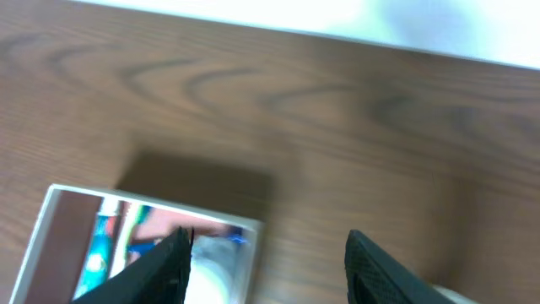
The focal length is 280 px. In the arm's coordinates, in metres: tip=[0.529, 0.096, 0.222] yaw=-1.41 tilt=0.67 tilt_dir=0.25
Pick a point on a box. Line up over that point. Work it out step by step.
Box: at (61, 239)
Spot straight below the gripper: (281, 227)
Gap right in the image ≈ -0.217 m
Gap up in the image ≈ -0.012 m
Image right, in the arm's axes = (cos(yaw), sin(yaw)) = (cos(-1.41), sin(-1.41)) = (0.160, -0.987)
Image up, in the arm's axes = (-sin(yaw), cos(yaw)) = (0.987, 0.160)
Move = gap right × image right + gap up × image up = -0.217 × (0.160, -0.987) + (-0.012) × (0.987, 0.160) = (-0.047, 0.212) m
New position = tip + move = (0.529, 0.096) + (-0.047, 0.212) = (0.482, 0.308) m
Distance to move = √((-0.047)² + 0.212²) = 0.217 m
Lined up before moving (within 0.02 m)? 0.217 ≥ 0.02, so no
